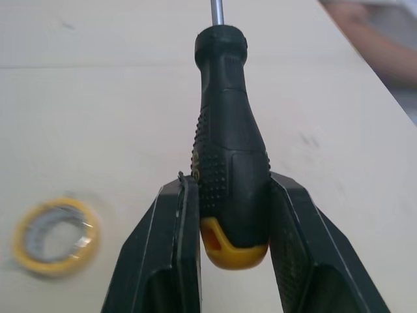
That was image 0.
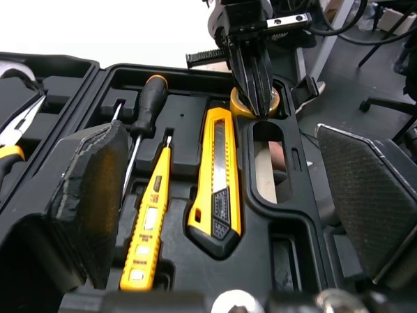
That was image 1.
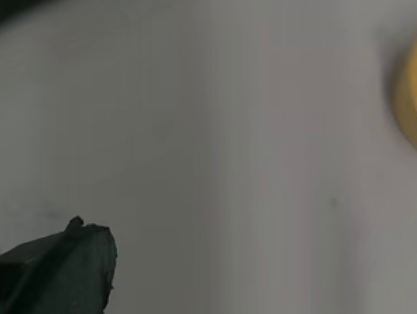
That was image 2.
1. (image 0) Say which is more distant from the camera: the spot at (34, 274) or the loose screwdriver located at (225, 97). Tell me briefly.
The spot at (34, 274).
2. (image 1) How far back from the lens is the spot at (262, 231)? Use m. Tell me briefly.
The camera is 0.186 m from the spot at (262, 231).
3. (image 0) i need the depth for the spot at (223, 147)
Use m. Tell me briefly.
It's 0.082 m away.
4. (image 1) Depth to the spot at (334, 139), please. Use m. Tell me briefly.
That's 0.089 m.
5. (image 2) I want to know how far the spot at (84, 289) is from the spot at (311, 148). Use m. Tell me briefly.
Around 0.103 m.
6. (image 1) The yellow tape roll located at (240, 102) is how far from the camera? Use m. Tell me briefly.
Roughly 0.255 m.
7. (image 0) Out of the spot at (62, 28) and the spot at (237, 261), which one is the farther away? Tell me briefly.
The spot at (62, 28) is more distant.
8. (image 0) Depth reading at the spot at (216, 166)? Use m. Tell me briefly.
0.082 m from the camera.
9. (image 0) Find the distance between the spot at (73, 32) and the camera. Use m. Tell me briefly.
Roughly 0.320 m.
